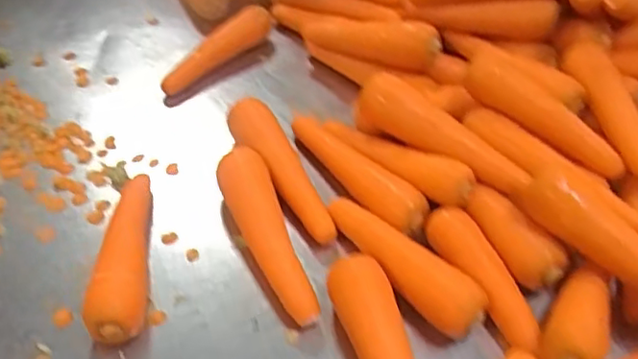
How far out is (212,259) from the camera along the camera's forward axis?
0.557 metres

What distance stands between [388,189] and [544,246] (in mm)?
151

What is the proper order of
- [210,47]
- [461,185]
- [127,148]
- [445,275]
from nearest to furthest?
[445,275]
[461,185]
[127,148]
[210,47]

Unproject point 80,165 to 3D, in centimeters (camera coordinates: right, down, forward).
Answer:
(-24.6, -1.4, 62.5)

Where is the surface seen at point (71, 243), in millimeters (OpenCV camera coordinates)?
(-227, 59, 557)

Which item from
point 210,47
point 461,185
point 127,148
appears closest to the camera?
point 461,185

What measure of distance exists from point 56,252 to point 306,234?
0.229 metres

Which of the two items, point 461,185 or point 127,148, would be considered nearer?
point 461,185

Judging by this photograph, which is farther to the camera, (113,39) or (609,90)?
(113,39)

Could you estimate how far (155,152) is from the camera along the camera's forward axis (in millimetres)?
641

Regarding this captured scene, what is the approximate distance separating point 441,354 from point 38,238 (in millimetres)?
377

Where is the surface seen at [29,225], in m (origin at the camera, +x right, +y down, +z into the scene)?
(-0.270, 0.043, 0.565)

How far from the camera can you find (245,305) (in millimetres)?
529

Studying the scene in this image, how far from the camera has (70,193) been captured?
0.599 m

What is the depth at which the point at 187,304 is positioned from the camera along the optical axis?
20.80 inches

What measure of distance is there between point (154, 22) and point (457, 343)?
56.3 cm

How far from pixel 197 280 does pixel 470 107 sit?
0.326 m

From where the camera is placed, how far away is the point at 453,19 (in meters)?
0.740

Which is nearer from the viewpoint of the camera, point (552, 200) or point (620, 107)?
point (552, 200)

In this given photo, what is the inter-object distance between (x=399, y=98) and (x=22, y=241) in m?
0.380

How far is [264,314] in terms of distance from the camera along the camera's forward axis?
20.69 inches

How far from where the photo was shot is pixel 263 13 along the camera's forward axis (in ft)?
2.535

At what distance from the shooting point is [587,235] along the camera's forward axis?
0.520 metres
